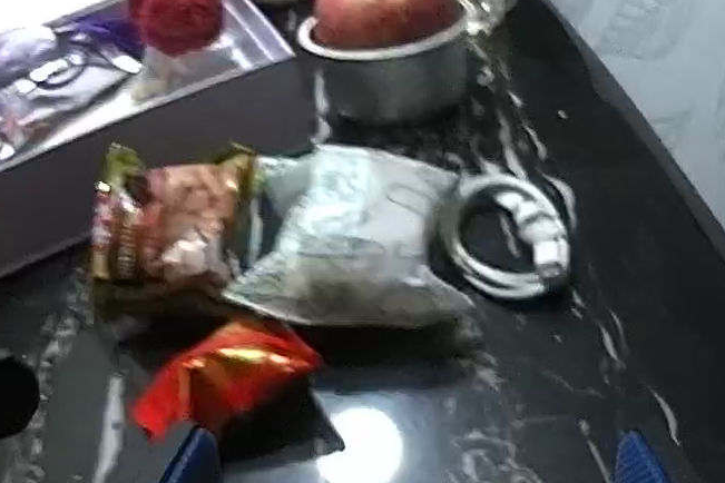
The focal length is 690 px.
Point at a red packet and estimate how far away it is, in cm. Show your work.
Location: (233, 372)
Edge pixels: (196, 342), (244, 417)
Size in the image = √((244 - 196)² + (417 - 342)²) = 89 px
Physical size ≈ 3.0 cm
Depth = focal length · physical size / size in the image = 690 · 3.0 / 89 = 23.3 cm
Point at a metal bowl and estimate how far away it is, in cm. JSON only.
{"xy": [388, 87], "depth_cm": 34.6}
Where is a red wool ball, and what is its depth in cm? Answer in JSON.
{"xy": [177, 5], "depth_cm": 38.3}
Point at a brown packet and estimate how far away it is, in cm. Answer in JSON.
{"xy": [172, 227], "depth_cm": 25.7}
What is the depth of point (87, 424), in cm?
24.5
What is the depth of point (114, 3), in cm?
46.6
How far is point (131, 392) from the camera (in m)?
0.256
